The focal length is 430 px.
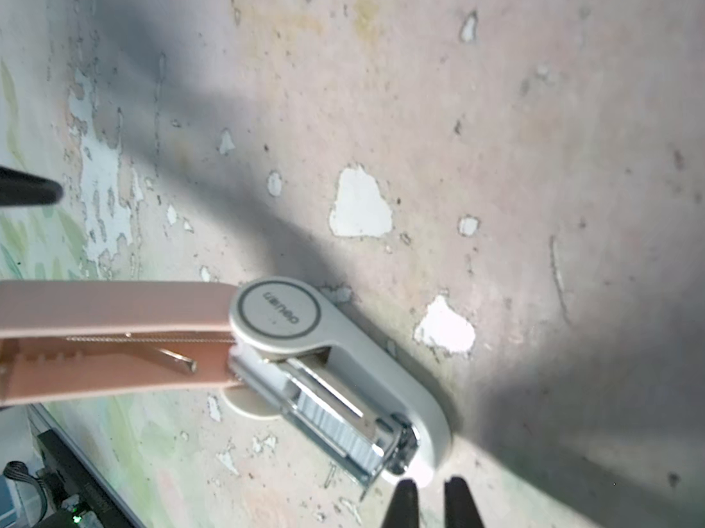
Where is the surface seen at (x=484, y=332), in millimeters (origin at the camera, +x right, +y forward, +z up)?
(30, 94, -14)

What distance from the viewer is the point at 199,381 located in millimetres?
123

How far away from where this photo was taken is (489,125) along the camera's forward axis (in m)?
0.08

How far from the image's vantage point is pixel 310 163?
117 mm

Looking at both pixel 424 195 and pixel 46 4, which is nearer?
pixel 424 195

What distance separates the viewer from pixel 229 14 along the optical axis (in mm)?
124

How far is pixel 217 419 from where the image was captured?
197 millimetres

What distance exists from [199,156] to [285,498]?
123mm

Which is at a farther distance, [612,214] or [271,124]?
[271,124]

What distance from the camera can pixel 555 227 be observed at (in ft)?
0.25

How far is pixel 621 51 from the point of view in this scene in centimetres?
6.2

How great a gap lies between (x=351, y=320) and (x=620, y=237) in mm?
71

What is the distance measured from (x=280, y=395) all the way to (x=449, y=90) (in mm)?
82

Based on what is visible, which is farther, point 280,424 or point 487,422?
point 280,424

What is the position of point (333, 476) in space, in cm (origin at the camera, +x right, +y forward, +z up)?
(-0.5, 15.0, -6.6)

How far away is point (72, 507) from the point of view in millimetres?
350

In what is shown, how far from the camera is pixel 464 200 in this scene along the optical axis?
3.49 inches

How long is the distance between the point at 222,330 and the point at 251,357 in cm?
1.0

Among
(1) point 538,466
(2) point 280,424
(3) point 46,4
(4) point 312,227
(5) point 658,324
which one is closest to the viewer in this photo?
(5) point 658,324

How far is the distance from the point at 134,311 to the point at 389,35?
8.2 centimetres

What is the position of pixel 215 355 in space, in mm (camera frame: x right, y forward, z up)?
(-35, 124, -23)

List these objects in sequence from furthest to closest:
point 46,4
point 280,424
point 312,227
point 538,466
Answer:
point 46,4
point 280,424
point 312,227
point 538,466

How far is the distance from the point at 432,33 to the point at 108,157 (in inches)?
6.41
